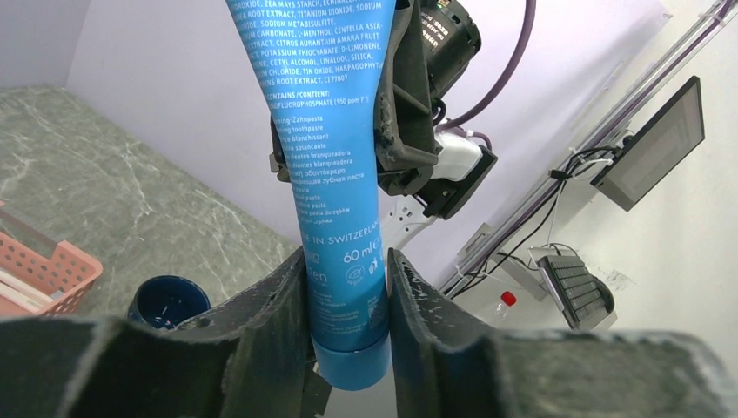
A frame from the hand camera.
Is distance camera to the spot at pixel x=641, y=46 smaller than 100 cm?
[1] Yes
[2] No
1
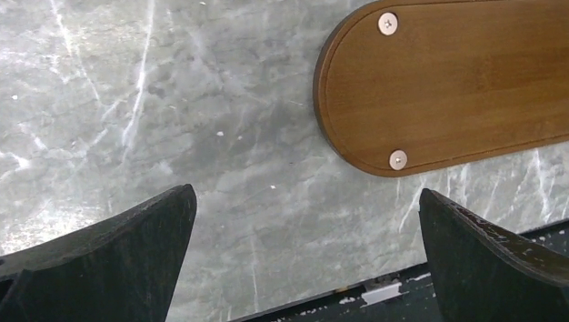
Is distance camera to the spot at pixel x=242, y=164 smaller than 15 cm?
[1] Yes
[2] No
2
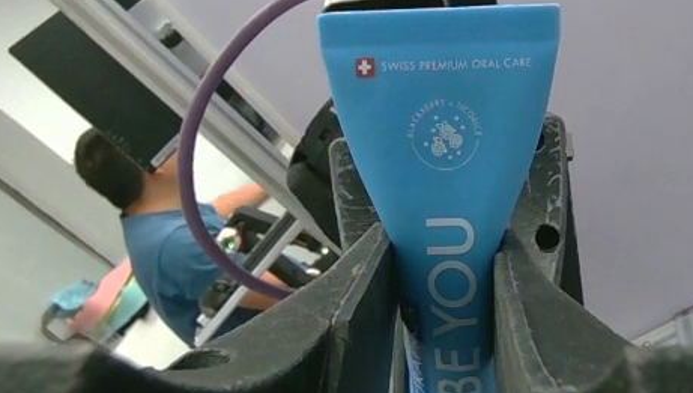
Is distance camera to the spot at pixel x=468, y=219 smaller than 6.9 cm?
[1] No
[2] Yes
1
